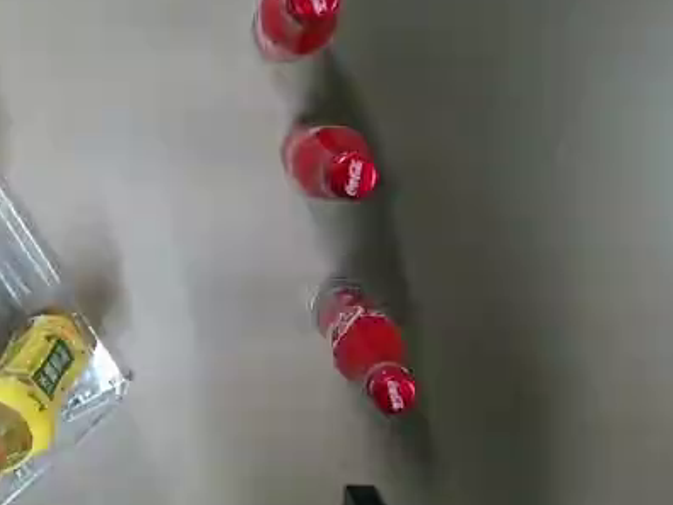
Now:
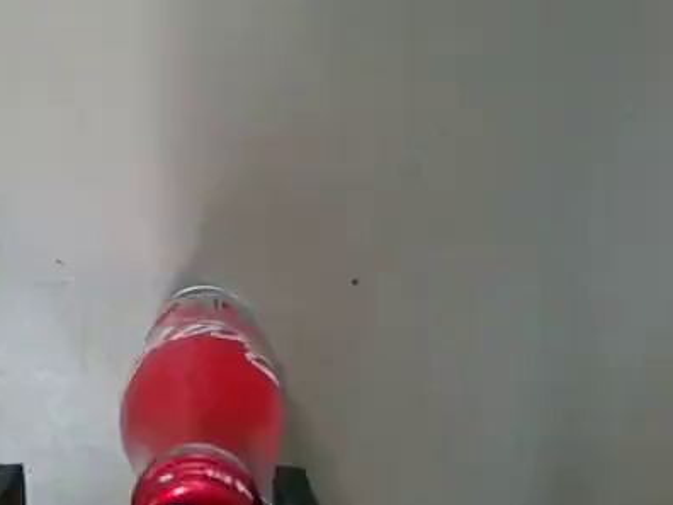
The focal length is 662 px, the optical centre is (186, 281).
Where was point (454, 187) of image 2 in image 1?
out of view
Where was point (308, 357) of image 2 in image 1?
[347, 33]
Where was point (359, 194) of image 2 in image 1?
out of view
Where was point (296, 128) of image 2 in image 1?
out of view
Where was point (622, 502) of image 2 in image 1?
[542, 101]
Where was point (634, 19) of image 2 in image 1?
out of view
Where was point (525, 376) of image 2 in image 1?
[478, 28]
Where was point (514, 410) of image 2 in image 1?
[472, 51]
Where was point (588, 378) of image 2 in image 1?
[516, 24]
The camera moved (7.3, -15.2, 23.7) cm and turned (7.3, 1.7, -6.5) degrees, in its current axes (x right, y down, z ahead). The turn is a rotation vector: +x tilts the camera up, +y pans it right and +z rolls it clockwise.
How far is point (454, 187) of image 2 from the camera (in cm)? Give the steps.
In image 1: out of view, so can't triangulate
Estimated depth ≈ 30.0 cm
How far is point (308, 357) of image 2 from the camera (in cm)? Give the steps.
In image 1: (347, 33)
Lens distortion: small
Without the rotation = (347, 33) rotated by (-7.3, -1.7, 6.5) degrees = (342, 144)
Disparity in y = 144 − 357 = -213 px
Pixels from centre = 144 − 281 = -137 px
Depth = (focal length × move down − pixels from centre × move ahead) ÷ disparity = (662 × (-15.2) − (-137) × 23.7) ÷ (-213) = (-10062.4 − (-3246.9)) ÷ (-213) = -6815.5 ÷ (-213) = 32.0 cm
